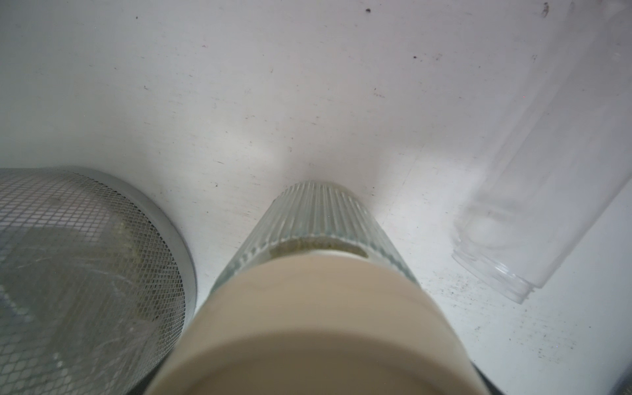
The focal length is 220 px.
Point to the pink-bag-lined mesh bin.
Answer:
(85, 274)

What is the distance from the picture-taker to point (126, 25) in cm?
16.1

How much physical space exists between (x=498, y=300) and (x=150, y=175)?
32.5 centimetres

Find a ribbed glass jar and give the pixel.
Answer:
(317, 219)

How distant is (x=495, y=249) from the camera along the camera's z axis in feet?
0.64

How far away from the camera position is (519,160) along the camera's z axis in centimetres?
17.9

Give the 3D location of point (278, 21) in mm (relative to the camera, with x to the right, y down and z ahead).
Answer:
(-29, -118, 160)

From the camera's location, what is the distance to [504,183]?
182mm

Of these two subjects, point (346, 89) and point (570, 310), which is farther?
point (570, 310)

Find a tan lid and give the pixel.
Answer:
(317, 325)

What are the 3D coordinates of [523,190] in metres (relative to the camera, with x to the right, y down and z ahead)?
(0.170, -0.005, 0.184)

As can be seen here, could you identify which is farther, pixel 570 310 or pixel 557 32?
pixel 570 310

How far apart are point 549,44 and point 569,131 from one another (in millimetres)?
64

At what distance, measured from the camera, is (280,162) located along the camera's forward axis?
0.592 ft

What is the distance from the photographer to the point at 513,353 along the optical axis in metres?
0.22

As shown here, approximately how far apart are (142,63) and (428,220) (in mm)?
254

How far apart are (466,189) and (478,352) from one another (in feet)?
0.51

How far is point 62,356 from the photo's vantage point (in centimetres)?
10.3

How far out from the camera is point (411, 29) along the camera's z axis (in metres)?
0.16
